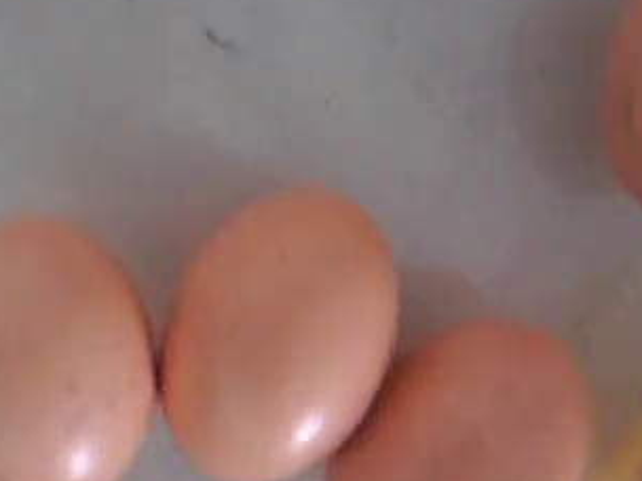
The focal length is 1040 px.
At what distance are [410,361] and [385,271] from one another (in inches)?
1.01

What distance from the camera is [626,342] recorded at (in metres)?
0.234

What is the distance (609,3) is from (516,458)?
96mm

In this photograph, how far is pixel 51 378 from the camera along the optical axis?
0.539ft

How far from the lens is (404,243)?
0.726ft

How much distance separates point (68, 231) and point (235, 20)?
0.186 ft

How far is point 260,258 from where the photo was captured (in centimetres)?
18.1

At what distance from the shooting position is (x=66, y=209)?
208 millimetres

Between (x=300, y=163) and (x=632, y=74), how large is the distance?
0.063m

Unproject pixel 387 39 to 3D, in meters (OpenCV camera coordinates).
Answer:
(0.013, -0.040, 0.215)

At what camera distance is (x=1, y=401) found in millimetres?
164

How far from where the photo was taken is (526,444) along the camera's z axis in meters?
0.184

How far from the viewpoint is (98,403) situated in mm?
168

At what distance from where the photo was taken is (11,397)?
0.164 meters

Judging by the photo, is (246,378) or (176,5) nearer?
(246,378)

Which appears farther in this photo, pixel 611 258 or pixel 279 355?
pixel 611 258

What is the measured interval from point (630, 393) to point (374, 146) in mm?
78

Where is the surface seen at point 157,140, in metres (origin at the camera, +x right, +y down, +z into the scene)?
(-0.033, -0.020, 0.209)

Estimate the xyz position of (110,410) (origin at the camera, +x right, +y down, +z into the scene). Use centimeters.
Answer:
(-3.5, 2.8, 17.0)
